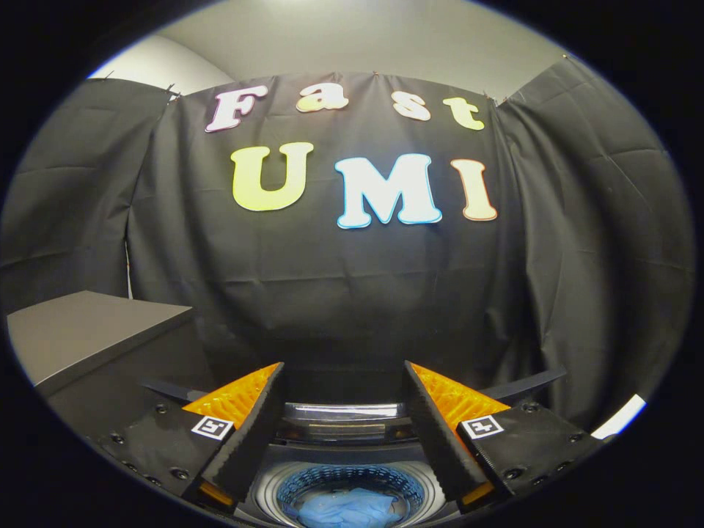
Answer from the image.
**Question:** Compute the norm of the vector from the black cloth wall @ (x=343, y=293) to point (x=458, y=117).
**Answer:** Approx. 1091 mm.

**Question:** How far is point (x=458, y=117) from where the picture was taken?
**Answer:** Approx. 875 mm.

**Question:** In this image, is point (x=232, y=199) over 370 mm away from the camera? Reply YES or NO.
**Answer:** YES.

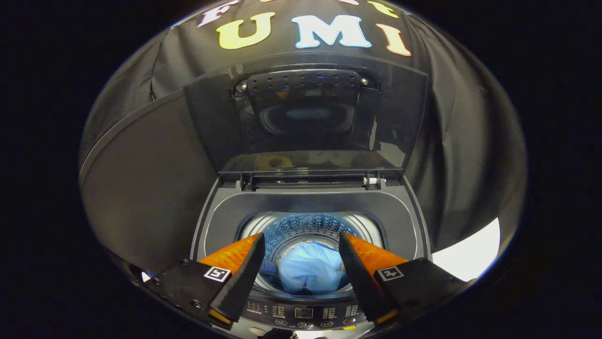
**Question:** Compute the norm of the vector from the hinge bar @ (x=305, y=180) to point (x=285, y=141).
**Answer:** Approx. 91 mm.

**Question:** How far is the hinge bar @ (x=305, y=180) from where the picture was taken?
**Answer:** Approx. 286 mm.

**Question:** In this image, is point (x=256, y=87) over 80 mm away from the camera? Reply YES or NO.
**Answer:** YES.

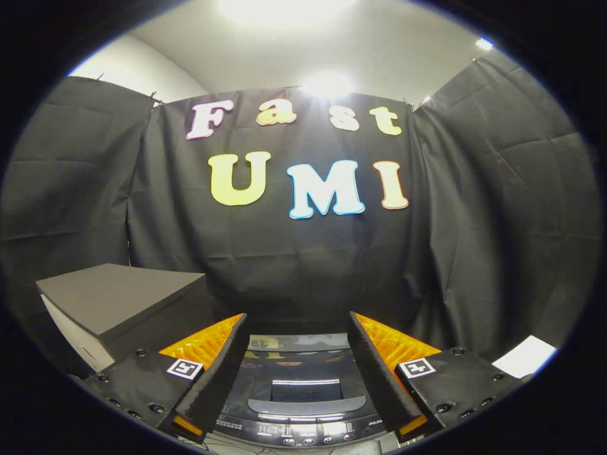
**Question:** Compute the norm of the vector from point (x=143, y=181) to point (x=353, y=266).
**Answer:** Approx. 1237 mm.

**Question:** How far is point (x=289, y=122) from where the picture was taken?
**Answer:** Approx. 1053 mm.

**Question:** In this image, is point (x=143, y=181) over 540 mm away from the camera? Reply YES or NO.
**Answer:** YES.

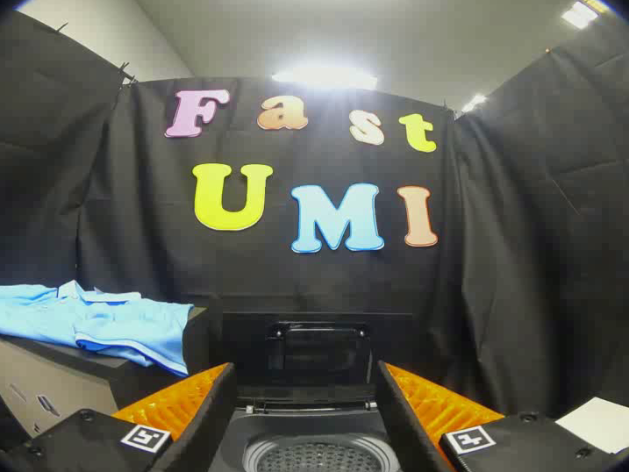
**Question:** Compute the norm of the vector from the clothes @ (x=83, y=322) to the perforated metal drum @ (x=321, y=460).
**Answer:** Approx. 524 mm.

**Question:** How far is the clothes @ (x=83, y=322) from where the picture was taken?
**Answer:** Approx. 232 mm.

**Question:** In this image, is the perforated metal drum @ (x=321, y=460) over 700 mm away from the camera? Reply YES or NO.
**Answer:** NO.

